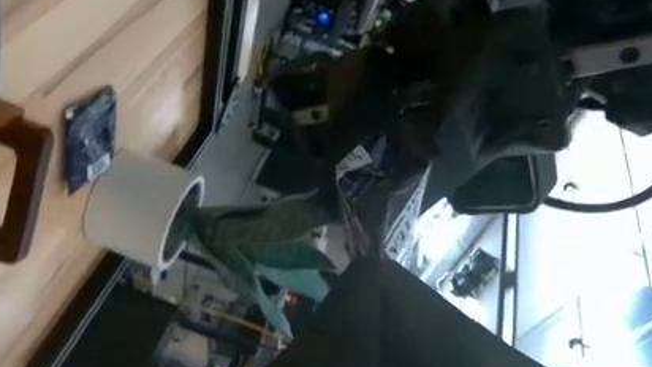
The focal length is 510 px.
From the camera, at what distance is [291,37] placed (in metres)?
4.97

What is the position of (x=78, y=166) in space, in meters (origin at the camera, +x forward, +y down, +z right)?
(0.385, -0.012, -0.186)

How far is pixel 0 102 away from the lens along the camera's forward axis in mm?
227

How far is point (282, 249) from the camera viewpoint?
46.5cm

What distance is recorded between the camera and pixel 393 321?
81mm

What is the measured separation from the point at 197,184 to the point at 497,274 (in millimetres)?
3992

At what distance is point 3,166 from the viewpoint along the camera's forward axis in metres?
0.32

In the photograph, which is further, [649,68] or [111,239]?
[111,239]

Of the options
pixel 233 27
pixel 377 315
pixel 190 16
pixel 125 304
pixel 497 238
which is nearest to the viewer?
pixel 377 315

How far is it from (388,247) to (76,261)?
43.3 centimetres

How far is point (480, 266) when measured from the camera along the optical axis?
13.662ft

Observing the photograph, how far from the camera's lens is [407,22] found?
0.23m

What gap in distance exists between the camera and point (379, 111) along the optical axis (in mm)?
220

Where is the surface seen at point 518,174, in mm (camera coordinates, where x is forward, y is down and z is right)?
(256, -4, 96)

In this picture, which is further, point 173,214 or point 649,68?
point 173,214

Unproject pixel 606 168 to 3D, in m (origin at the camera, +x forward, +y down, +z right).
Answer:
(3.559, -0.103, 1.955)

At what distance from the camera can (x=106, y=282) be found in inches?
20.26

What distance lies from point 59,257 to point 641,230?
3.58m

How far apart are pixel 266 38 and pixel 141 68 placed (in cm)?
420.1

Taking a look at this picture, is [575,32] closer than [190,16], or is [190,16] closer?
[575,32]

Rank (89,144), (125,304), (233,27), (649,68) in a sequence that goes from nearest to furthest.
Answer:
(649,68) → (89,144) → (233,27) → (125,304)

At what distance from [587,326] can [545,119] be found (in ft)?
11.90

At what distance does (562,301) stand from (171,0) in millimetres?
3770
